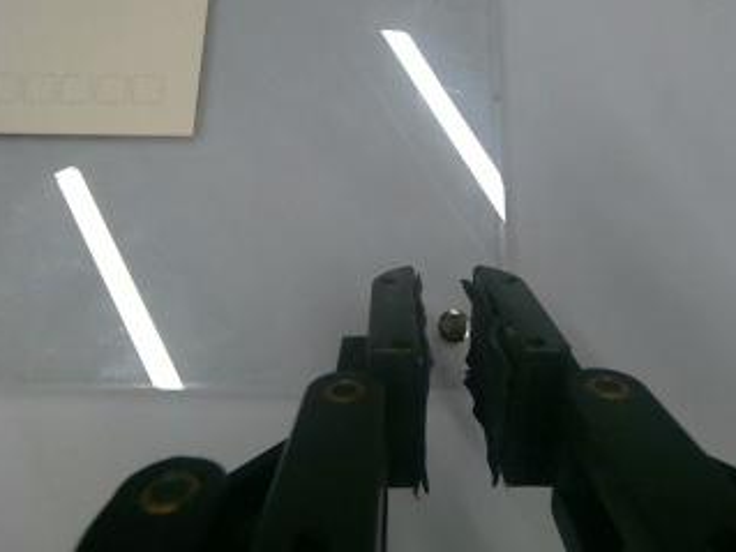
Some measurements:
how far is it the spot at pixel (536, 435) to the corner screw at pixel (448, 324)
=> 1.7 in
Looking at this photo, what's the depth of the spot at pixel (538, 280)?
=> 5.3 in
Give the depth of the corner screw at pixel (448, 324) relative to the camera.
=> 4.6 in
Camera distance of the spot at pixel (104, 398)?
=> 5.3 in
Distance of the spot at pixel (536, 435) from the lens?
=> 2.9 in
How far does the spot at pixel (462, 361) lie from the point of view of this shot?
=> 4.7 in
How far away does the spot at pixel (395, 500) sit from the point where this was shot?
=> 5.0 in
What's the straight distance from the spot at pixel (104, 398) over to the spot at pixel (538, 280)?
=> 4.7 in
